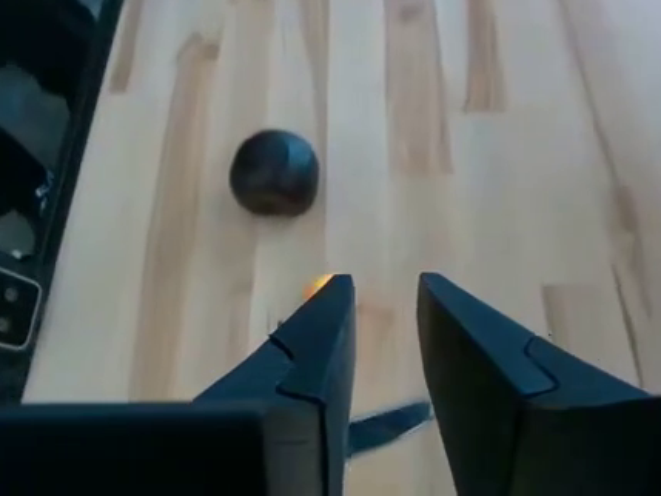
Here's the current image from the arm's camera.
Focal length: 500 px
**What's the distance from my viewpoint to the black fruit? Roughly is fine.**
Approx. 300 mm

**Side offset from my fingertips to the black fruit? Roughly is fine.**
Left: 56 mm

